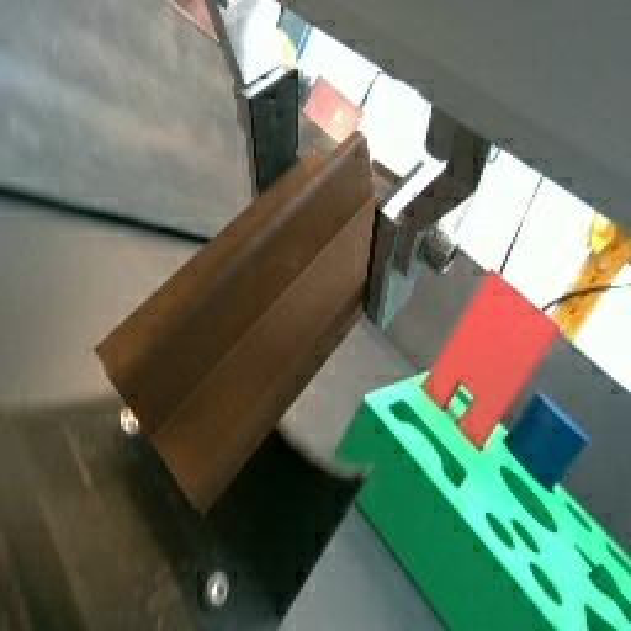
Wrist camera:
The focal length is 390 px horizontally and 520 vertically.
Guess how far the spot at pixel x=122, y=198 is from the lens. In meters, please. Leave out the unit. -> 0.350
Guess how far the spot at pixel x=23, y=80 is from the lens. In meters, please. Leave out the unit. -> 0.293
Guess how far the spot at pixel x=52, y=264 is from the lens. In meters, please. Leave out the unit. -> 0.258
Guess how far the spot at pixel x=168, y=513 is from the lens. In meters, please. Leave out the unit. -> 0.174
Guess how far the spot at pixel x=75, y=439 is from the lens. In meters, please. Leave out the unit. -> 0.173
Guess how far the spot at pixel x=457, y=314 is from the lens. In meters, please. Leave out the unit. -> 0.551
